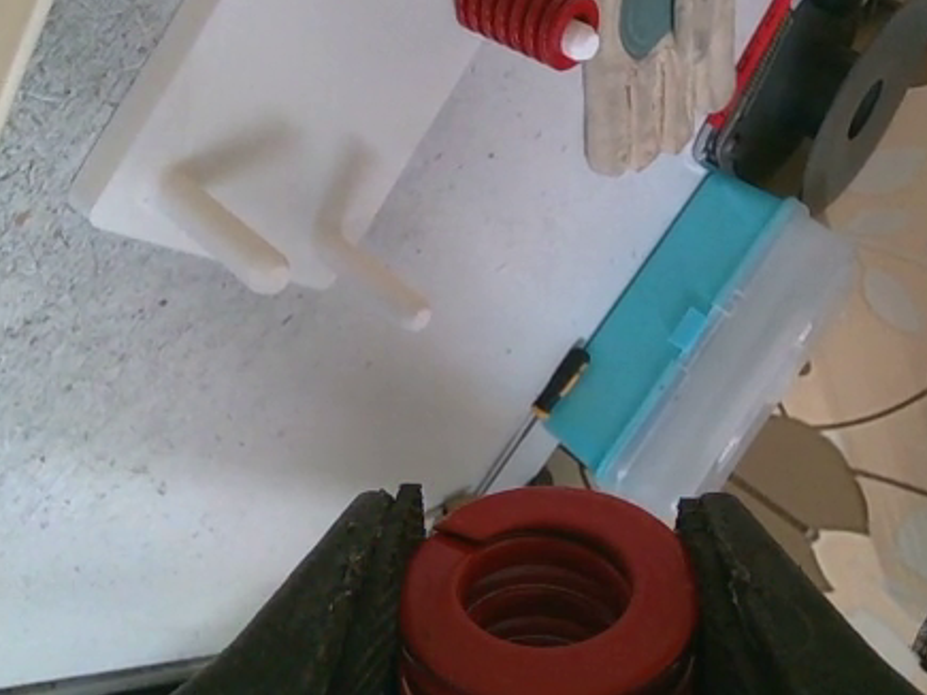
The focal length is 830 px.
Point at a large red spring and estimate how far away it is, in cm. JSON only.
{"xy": [542, 602], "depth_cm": 9.2}
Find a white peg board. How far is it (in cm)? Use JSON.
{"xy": [258, 47], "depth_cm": 27.4}
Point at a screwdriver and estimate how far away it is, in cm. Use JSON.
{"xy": [531, 414], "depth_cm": 65.8}
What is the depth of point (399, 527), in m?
0.08
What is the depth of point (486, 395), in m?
0.57
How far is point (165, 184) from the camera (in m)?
0.27
